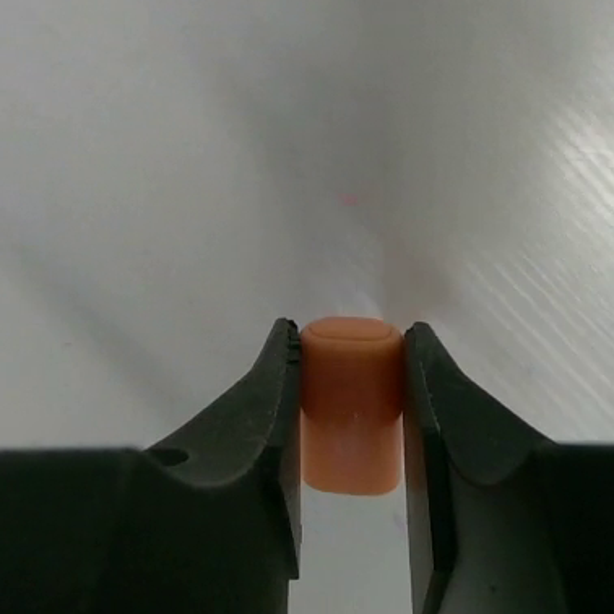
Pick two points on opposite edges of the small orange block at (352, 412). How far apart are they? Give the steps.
Actual size: about 3.8 cm
Edges: (352, 319), (352, 494)
Apparent size = 494 - 319 = 175 px
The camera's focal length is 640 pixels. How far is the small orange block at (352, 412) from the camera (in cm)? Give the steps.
Distance = focal length * actual size / apparent size = 640 * 3.8 / 175 = 13.9 cm
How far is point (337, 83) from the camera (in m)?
0.162
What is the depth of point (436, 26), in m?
0.153
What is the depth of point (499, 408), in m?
0.092
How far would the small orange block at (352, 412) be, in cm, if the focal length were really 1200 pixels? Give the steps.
Distance = focal length * actual size / apparent size = 1200 * 3.8 / 175 = 26.1 cm
